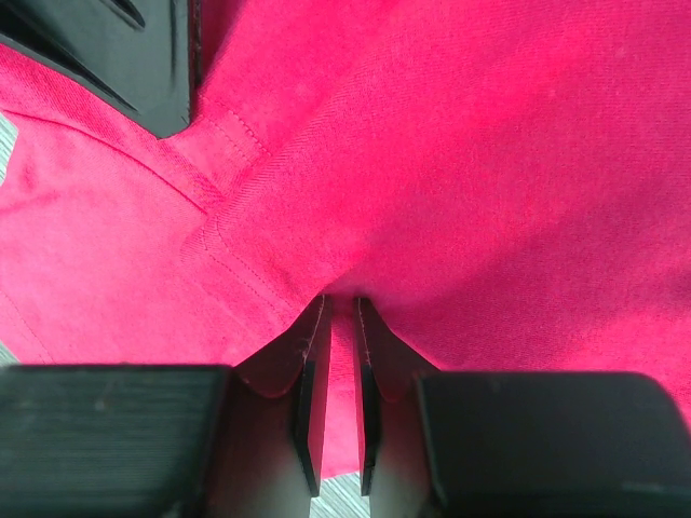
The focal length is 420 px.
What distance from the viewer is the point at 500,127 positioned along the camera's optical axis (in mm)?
110

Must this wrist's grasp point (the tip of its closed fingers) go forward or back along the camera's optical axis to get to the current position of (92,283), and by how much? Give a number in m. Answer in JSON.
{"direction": "forward", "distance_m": 0.029}

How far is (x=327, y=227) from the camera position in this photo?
132 millimetres

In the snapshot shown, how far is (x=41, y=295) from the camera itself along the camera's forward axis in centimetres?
18.8

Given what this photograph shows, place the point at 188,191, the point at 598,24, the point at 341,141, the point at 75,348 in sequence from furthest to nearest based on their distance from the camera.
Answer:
the point at 75,348, the point at 188,191, the point at 341,141, the point at 598,24

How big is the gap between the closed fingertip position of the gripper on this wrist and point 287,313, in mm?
20

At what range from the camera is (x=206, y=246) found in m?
0.15

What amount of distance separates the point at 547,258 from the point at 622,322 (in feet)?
0.10

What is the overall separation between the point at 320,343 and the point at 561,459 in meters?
0.09

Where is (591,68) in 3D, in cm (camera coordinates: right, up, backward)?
(5.8, 4.5, -9.9)

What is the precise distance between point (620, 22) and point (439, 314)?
0.09 m

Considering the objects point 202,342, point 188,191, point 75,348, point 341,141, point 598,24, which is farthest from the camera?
point 75,348

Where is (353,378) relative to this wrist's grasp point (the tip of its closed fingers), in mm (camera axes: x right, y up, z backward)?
(5, -28, -12)

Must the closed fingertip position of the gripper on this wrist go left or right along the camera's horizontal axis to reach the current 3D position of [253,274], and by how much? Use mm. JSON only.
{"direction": "left", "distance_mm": 30}

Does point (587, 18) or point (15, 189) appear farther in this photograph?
point (15, 189)

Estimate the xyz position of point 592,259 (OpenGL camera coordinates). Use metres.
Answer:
(0.069, 0.000, -0.118)

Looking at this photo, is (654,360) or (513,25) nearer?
(513,25)

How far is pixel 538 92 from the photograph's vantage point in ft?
0.34

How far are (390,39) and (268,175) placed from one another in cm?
5.2

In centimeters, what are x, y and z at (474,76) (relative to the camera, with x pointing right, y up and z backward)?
(3.2, 4.6, -10.5)

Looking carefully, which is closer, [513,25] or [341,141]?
[513,25]

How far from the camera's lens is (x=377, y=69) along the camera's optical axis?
109 millimetres

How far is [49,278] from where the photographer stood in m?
0.18

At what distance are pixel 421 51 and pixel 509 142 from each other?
0.108 feet

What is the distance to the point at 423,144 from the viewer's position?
0.12 meters

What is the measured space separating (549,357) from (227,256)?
11.1cm

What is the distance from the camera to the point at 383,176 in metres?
0.12
